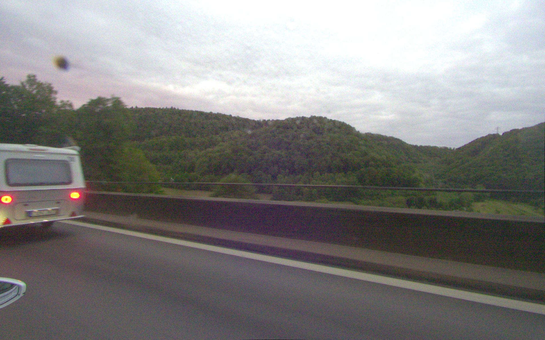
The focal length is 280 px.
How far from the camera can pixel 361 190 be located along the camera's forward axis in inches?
209

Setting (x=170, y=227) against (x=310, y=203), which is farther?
(x=170, y=227)

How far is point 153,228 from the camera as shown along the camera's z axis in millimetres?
7335

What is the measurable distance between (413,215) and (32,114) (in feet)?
213

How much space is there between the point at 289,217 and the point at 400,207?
2174 mm

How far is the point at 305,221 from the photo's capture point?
5.73m

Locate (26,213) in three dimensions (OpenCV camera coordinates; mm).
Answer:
(-4971, 738, 5625)

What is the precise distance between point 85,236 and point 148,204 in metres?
1.88

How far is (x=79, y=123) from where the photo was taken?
55.5 metres

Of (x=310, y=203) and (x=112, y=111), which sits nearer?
(x=310, y=203)

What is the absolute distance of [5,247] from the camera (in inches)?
228

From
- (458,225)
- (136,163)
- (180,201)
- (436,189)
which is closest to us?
(458,225)

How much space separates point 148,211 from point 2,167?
11.8 feet

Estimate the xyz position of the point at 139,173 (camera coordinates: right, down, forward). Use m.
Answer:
(-34.01, -0.35, 70.86)

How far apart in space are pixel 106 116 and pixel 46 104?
12.3 m

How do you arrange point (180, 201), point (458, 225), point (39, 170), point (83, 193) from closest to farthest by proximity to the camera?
point (458, 225) → point (39, 170) → point (83, 193) → point (180, 201)

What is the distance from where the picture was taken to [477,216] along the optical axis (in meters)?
4.42

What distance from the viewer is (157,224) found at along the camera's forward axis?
7730 millimetres

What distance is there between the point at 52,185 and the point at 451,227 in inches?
269

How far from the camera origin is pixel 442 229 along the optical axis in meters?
4.45

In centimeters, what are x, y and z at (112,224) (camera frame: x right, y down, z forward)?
(-474, 141, 823)

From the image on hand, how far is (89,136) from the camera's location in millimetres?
48411

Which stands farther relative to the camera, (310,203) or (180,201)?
(180,201)
